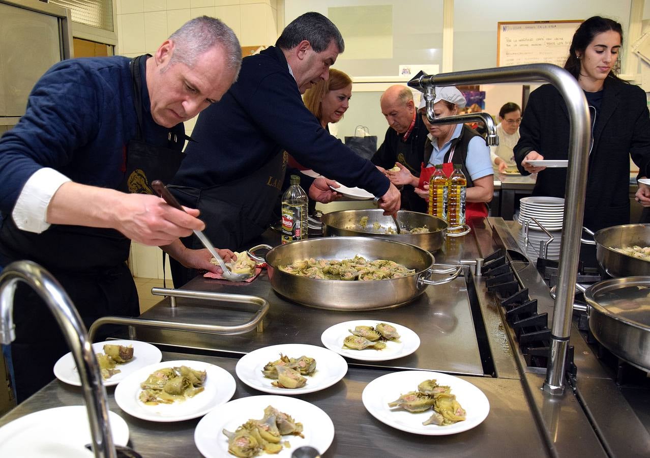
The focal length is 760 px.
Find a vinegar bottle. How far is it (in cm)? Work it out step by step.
Position in the image: (294, 212)
Endpoints: (293, 240), (296, 175)
Size in the image = sqrt((296 - 293)^2 + (240 - 175)^2) = 65 px
Actual size: about 22.4 cm
Depth = focal length * actual size / size in the image = 760 * 22.4 / 65 = 261.9 cm
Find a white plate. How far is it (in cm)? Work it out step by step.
Position in the image: (415, 420)
Endpoints: (361, 397), (489, 408)
Size in the image = sqrt((489 - 361)^2 + (408 - 397)^2) = 128 px
Actual size: about 26.3 cm
Depth = focal length * actual size / size in the image = 760 * 26.3 / 128 = 156.2 cm
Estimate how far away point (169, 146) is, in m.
2.284
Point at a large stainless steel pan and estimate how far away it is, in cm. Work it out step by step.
Position in the image: (353, 289)
Endpoints: (254, 256), (458, 273)
Size in the image = sqrt((458 - 254)^2 + (273 - 256)^2) = 205 px
Actual size: about 55.3 cm
Depth = focal length * actual size / size in the image = 760 * 55.3 / 205 = 205.0 cm
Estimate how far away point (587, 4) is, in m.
5.185
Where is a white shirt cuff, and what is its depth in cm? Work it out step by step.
Position in the image: (37, 200)
Endpoints: (22, 229), (53, 168)
Size in the image = sqrt((53 - 22)^2 + (229 - 168)^2) = 68 px
Actual size: about 14.9 cm
Depth = focal length * actual size / size in the image = 760 * 14.9 / 68 = 166.5 cm
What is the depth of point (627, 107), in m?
3.264
